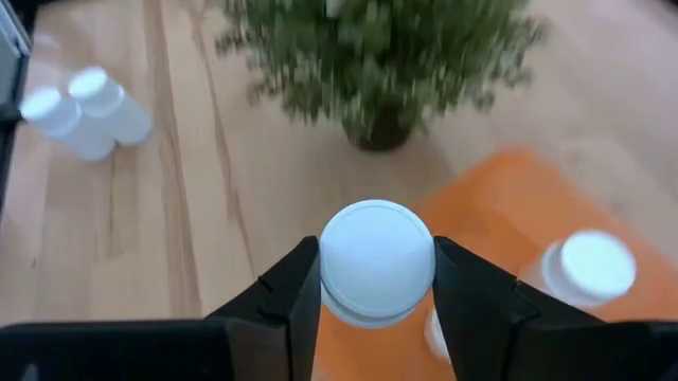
Input: i need the depth for the spot at pixel (184, 49)
Output: 0.430 metres
Input: Quick one: depth of the spot at pixel (251, 42)?
Output: 0.200 metres
Input: What's the z-distance of the spot at pixel (420, 345) from the camera?
Output: 0.234 metres
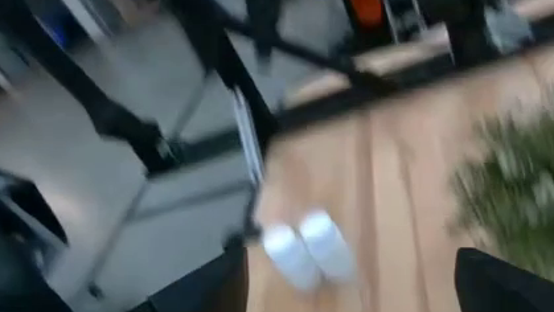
Input: i need the depth for the spot at pixel (165, 81)
Output: 4.404 metres
Input: Quick one: depth of the spot at pixel (487, 216)?
Output: 0.250 metres
Input: What's the z-distance of the spot at pixel (9, 242) from the camera?
Output: 1.687 metres
